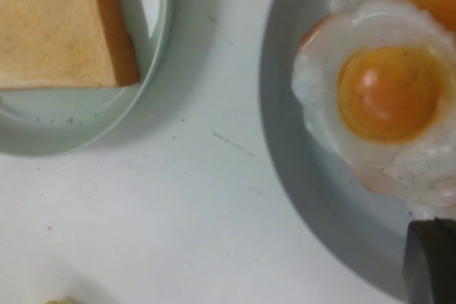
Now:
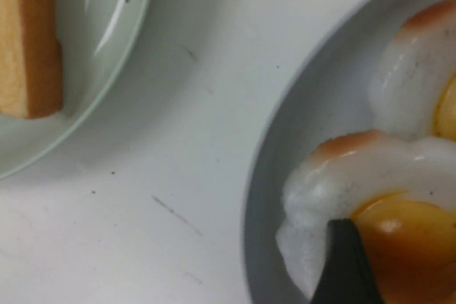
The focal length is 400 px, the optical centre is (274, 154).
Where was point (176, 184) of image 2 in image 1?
[224, 119]
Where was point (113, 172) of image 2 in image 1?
[183, 120]
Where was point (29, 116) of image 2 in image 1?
[117, 84]
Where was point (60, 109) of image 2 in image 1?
[138, 81]
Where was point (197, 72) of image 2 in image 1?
[219, 31]
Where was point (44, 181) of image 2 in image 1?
[141, 136]
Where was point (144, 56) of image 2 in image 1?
[183, 30]
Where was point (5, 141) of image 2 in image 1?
[112, 112]
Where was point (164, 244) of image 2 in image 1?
[227, 167]
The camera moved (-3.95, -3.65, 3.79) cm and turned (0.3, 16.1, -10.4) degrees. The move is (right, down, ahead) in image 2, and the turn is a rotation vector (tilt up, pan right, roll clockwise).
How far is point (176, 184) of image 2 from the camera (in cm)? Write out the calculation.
Match in image 1: (224, 119)
Lens distortion: small
Corrected for the turn = (224, 119) rotated by (-0.3, -16.1, 10.4) degrees = (111, 99)
Shift in y = 99 − 184 = -85 px
Pixels from centre = 99 − 154 = -55 px
Depth = (focal length × move down − pixels from centre × move ahead) ÷ shift = (400 × (-3.65) − (-55) × 3.79) ÷ (-85) = (-1460 − (-208.45)) ÷ (-85) = -1251.55 ÷ (-85) = 14.7 cm
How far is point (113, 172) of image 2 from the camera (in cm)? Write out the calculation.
Match in image 1: (183, 120)
Lens distortion: small
Corrected for the turn = (183, 120) rotated by (-0.3, -16.1, 10.4) degrees = (63, 90)
Shift in y = 90 − 172 = -82 px
Pixels from centre = 90 − 154 = -64 px
Depth = (focal length × move down − pixels from centre × move ahead) ÷ shift = (400 × (-3.65) − (-64) × 3.79) ÷ (-82) = (-1460 − (-242.56)) ÷ (-82) = -1217.44 ÷ (-82) = 14.8 cm
